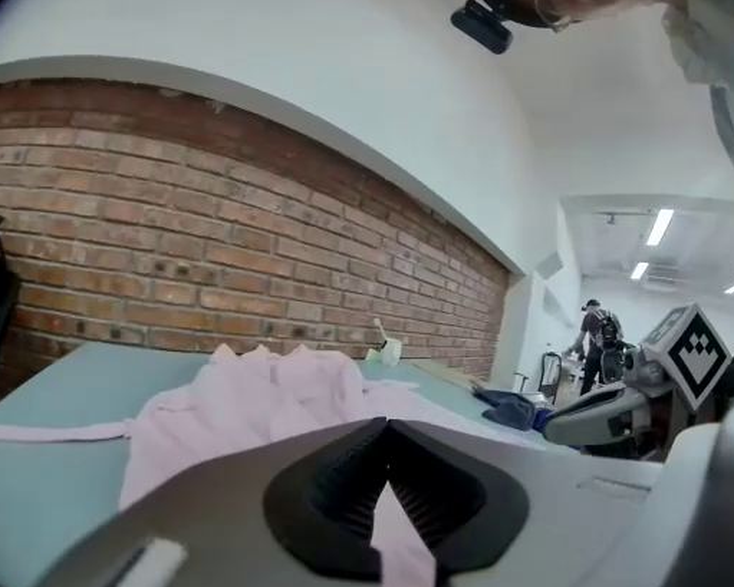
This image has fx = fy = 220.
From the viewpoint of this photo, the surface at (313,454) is 6.6 cm away.
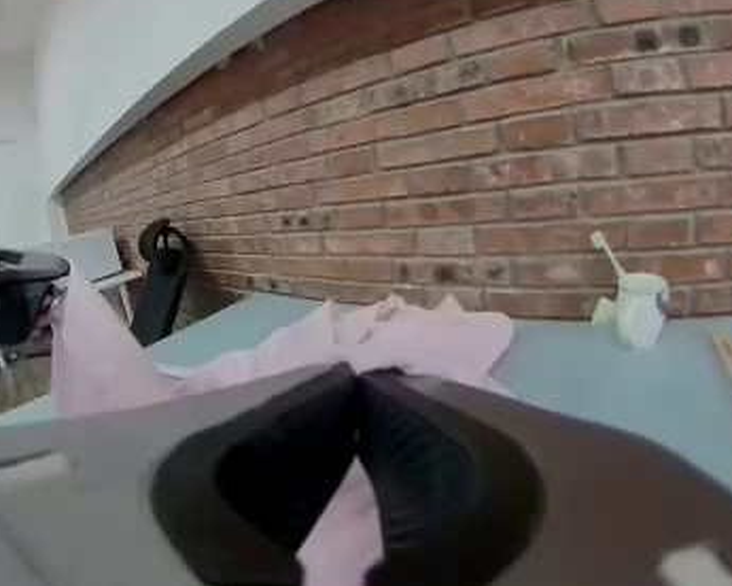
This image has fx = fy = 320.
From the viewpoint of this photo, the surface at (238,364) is 53.3 cm away.
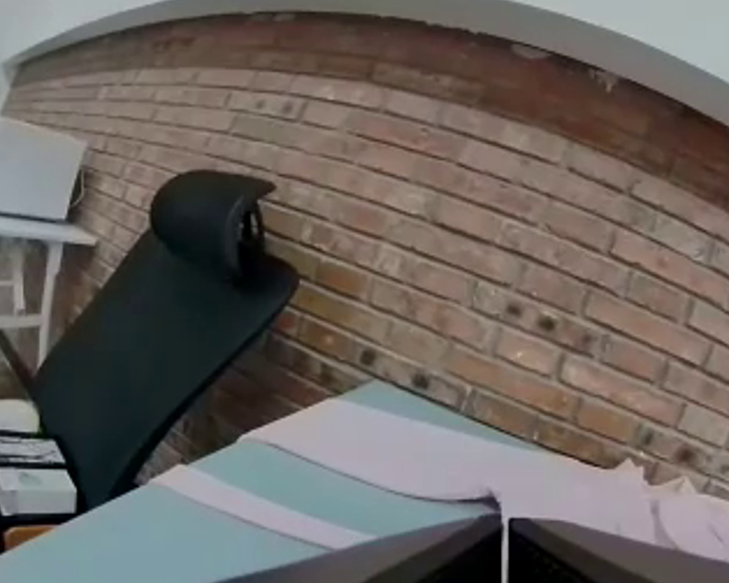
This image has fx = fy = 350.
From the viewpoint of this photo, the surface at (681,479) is 36.9 cm away.
